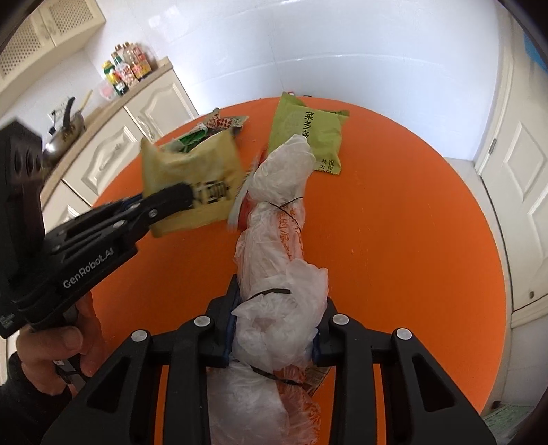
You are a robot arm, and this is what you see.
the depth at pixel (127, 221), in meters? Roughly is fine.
0.11
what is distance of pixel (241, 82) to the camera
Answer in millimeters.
920
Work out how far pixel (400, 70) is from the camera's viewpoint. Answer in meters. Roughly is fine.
0.67
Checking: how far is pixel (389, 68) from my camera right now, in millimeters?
685
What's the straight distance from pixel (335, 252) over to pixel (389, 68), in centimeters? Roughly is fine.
104
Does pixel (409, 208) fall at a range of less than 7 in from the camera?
yes
